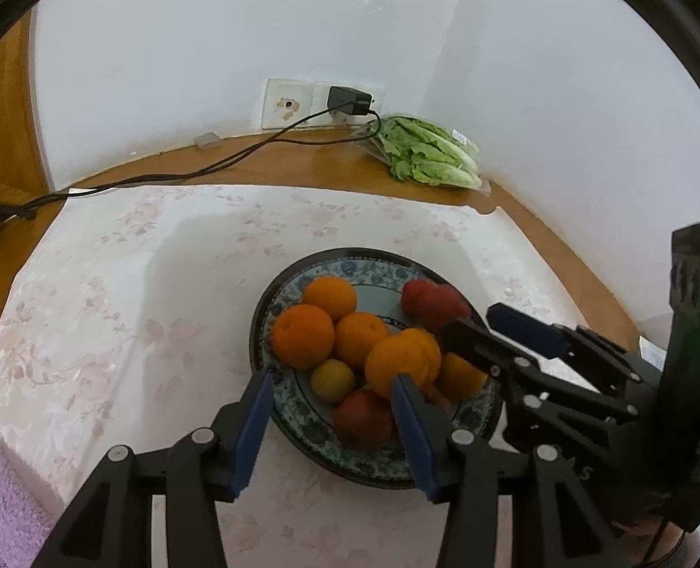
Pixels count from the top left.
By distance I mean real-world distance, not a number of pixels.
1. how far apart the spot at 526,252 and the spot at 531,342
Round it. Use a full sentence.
Measured point to point, the spot at 526,252 and the spot at 531,342 are 26 cm apart.
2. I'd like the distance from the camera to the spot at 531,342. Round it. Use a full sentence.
The distance between the lens and the spot at 531,342 is 15 cm.
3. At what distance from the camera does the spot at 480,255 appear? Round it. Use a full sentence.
The picture puts the spot at 480,255 at a depth of 32 cm.
